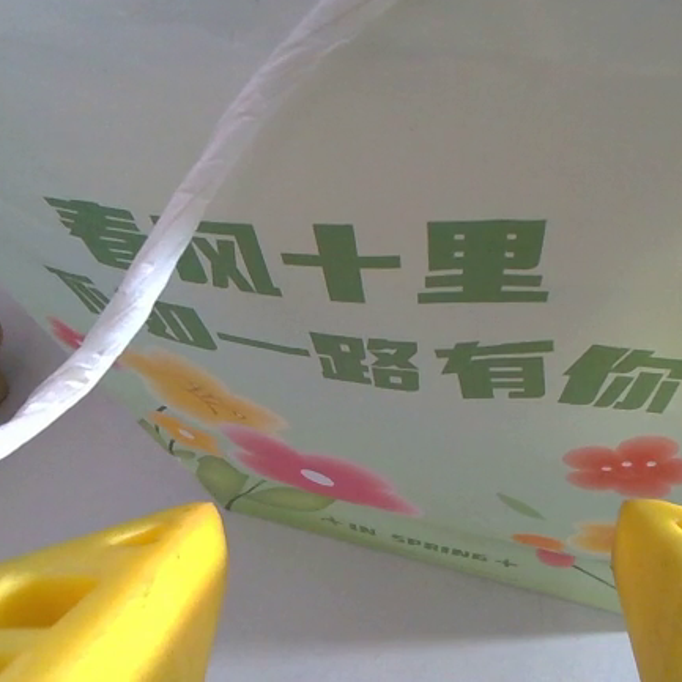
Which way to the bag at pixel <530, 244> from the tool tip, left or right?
Right
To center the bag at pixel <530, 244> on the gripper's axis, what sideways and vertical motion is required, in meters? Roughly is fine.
Right by 0.02 m; up by 0.04 m
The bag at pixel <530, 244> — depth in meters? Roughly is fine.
About 0.09 m
